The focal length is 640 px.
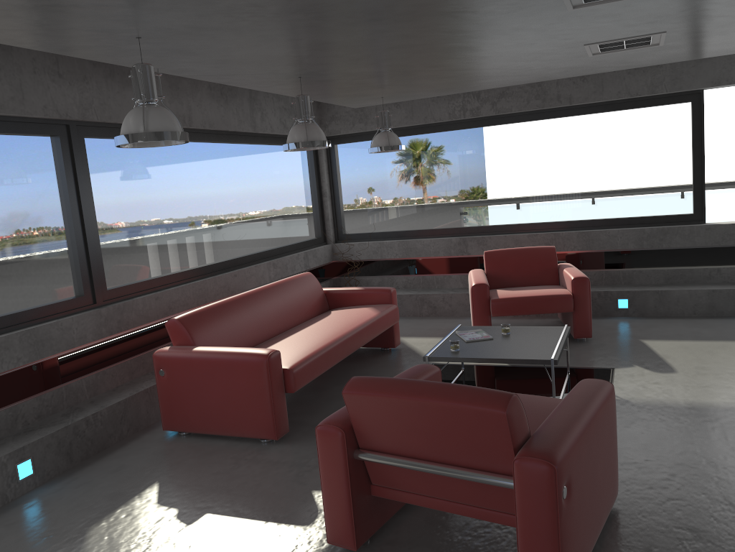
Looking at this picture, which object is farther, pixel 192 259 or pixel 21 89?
pixel 192 259

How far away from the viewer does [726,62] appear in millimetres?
6831

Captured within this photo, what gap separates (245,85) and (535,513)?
4.04m

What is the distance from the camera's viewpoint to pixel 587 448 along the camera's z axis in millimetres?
2736

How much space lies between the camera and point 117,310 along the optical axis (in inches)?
208

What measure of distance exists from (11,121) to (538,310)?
4.81 m

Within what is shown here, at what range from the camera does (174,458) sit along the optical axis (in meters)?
4.43

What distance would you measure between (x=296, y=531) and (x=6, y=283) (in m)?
2.80

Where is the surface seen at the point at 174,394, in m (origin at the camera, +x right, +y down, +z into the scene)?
(-1.44, 0.89, 4.75)

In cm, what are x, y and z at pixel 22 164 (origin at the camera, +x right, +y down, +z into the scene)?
(-253, -82, 467)

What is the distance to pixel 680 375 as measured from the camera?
204 inches

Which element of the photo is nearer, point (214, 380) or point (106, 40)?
point (106, 40)

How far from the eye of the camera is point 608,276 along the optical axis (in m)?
7.66

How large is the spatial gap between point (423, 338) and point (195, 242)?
2681 mm

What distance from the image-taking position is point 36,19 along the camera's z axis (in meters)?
2.91

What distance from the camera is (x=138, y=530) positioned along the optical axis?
11.5 ft

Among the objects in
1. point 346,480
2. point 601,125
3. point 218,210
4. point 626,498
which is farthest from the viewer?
point 601,125

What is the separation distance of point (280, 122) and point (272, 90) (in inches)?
88.9

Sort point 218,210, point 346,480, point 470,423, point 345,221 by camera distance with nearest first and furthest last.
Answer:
point 470,423, point 346,480, point 218,210, point 345,221

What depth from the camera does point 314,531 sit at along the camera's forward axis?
3.32 metres

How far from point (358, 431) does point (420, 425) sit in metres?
0.36

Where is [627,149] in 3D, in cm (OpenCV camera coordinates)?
(307, -149, 752)

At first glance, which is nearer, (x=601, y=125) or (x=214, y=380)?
(x=214, y=380)
